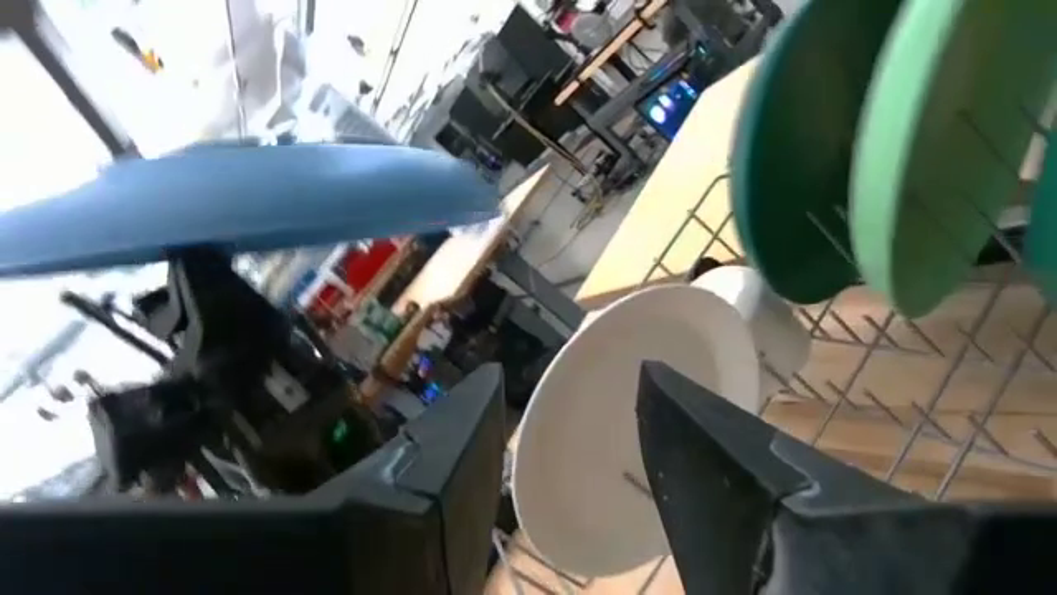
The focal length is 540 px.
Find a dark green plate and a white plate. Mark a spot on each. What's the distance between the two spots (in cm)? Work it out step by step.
Dark green plate: pixel (795, 139), depth ≈ 37.9 cm
White plate: pixel (588, 519), depth ≈ 39.5 cm
Gap in the image plane ≈ 31.2 cm
Depth gap = 39.5 − 37.9 = 1.6 cm
Straight-line distance = √(gap in the image plane² + depth gap²) = √(31.2² + 1.6²) = 31.2 cm
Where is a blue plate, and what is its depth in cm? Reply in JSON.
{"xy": [185, 209], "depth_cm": 16.9}
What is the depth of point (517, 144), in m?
4.663
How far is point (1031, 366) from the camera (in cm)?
36.4
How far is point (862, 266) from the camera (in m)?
0.312
